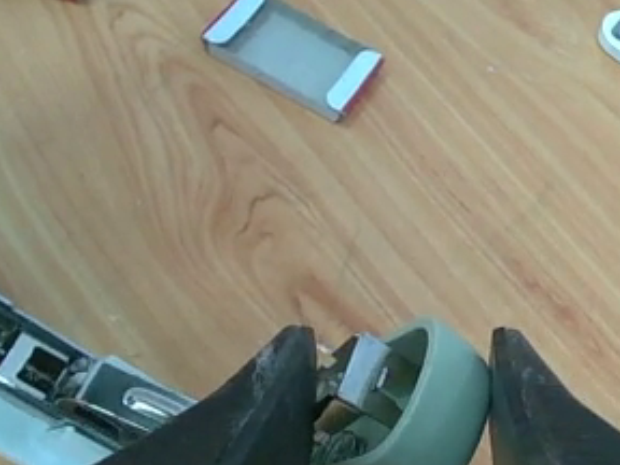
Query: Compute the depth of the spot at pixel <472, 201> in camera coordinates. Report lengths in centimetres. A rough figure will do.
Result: 36 cm.
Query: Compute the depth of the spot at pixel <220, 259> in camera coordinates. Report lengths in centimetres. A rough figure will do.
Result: 34 cm.
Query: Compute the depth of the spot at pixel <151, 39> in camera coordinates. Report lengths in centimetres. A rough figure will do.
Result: 38 cm.
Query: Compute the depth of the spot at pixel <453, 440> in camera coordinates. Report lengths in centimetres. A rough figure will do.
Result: 13 cm.
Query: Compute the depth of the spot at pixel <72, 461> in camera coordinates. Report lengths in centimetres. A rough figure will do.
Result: 19 cm.
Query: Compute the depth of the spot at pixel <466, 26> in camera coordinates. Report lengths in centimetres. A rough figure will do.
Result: 41 cm.
